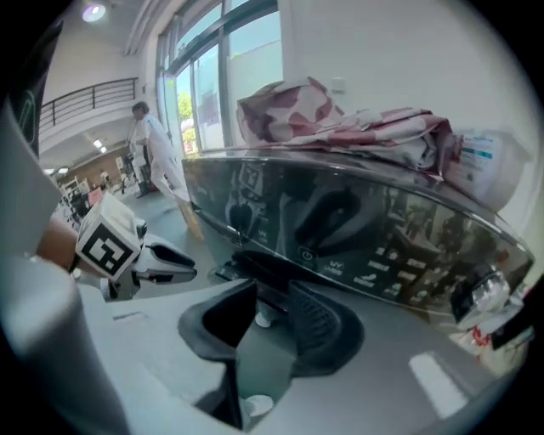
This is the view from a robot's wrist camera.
Tell me the distance from the viewpoint to the glossy control panel seen at (357, 246). In metres, please. I'd say 0.077 meters.
what's the real distance the point at (181, 263) to the point at (258, 137)
In metres, please. Roughly 0.303 meters.
how far is the point at (328, 224) from the point at (359, 155) in real life
In metres, please. Estimated: 0.133 meters.
